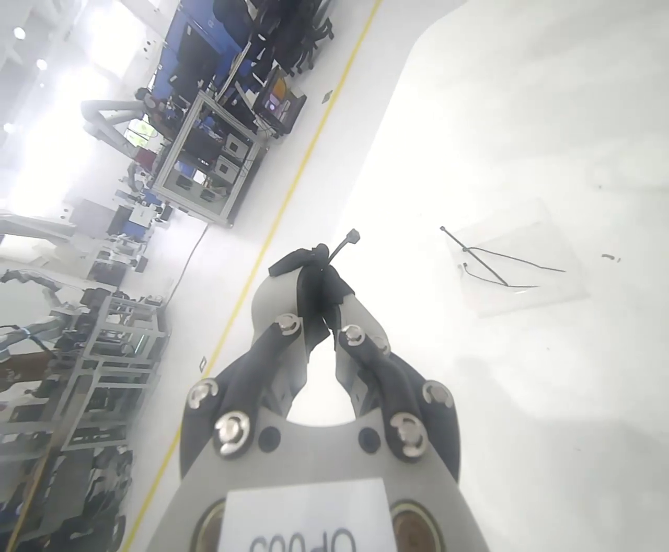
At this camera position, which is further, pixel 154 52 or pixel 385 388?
pixel 154 52

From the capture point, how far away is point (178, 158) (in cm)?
270.8

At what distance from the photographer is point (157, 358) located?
10.822ft

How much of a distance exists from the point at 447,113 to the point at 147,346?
162.52 inches

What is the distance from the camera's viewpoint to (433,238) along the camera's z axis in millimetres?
347

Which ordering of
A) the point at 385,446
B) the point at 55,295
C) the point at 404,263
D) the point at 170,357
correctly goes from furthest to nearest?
the point at 55,295, the point at 170,357, the point at 404,263, the point at 385,446

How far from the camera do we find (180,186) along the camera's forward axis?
2754mm

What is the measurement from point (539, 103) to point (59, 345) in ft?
14.552

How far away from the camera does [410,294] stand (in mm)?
342

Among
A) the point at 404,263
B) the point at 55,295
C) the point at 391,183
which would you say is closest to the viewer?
the point at 404,263

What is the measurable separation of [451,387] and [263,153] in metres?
3.496

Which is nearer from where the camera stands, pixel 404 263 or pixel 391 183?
pixel 404 263

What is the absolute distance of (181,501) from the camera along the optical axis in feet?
0.164

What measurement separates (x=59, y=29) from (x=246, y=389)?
6.779 m

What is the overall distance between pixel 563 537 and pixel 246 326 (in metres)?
1.994

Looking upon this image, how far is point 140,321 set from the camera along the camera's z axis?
3442 millimetres

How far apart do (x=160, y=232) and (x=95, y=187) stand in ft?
4.408

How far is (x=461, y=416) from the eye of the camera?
0.825 ft

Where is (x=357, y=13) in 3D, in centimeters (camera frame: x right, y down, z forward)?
(39.8, -287.3, 256.8)

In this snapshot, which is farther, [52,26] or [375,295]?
[52,26]

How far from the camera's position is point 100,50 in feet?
12.972

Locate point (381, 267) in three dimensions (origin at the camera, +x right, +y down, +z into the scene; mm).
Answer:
(103, -11, 396)

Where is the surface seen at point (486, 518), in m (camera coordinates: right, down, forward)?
(0.150, 0.223, 0.213)
